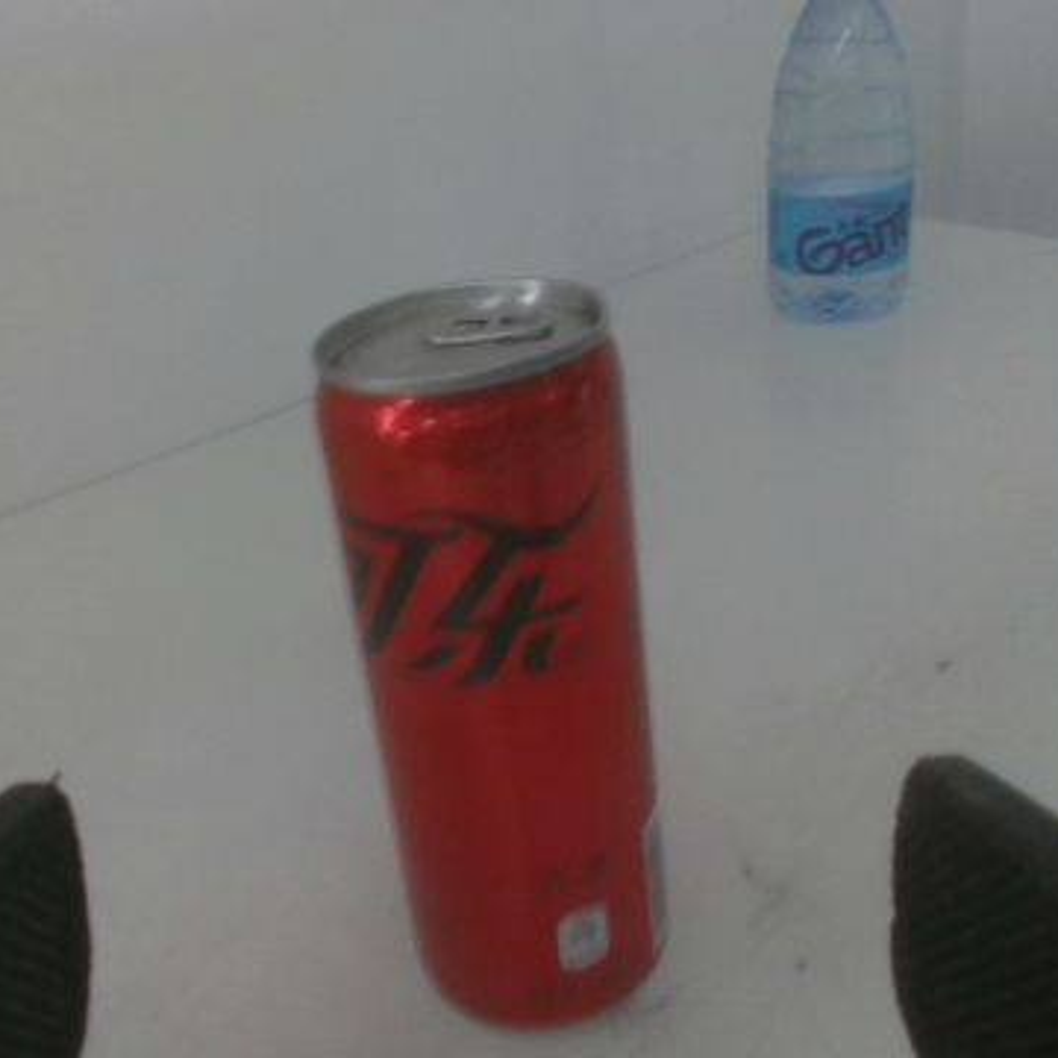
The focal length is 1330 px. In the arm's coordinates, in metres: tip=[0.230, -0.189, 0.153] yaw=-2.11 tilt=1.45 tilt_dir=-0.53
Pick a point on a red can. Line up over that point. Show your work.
Red can: pixel (501, 648)
Where the gripper would land: below the image
Offset right in the image: about 0.003 m
Offset up in the image: about 0.106 m
Image right, in the arm's axes = (cos(yaw), sin(yaw)) = (cos(-2.11), sin(-2.11)) = (-0.513, -0.858)
Image up, in the arm's axes = (-sin(yaw), cos(yaw)) = (0.858, -0.513)
Move = offset right * image right + offset up * image up = 0.003 * (-0.513, -0.858) + 0.106 * (0.858, -0.513) = (0.089, -0.057) m
Goal = tip + move = (0.230, -0.189) + (0.089, -0.057) = (0.319, -0.246) m
Length of the move = sqrt(0.089^2 + (-0.057)^2) = 0.106 m
Lined up to begin with (within 0.02 m)? 0.106 >= 0.02, so no
